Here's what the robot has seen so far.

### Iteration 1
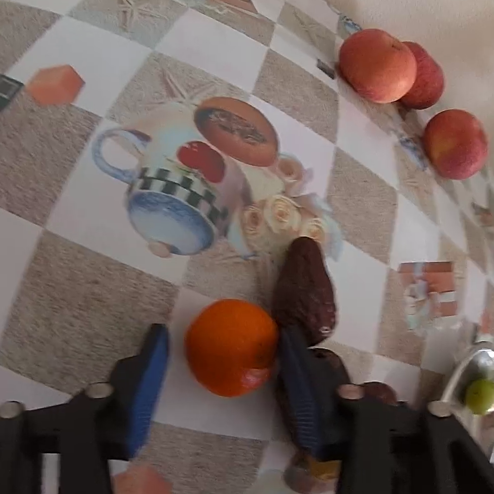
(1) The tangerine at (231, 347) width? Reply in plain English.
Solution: My estimate is 0.036 m.

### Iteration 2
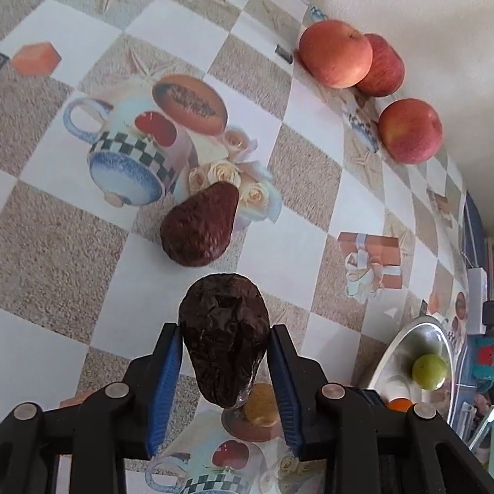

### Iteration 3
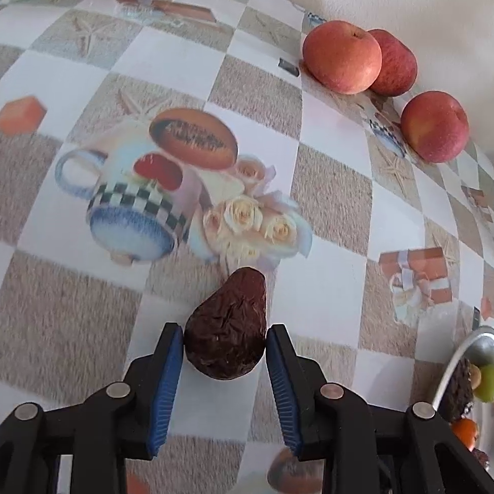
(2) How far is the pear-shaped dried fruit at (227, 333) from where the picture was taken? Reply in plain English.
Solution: Depth: 0.116 m.
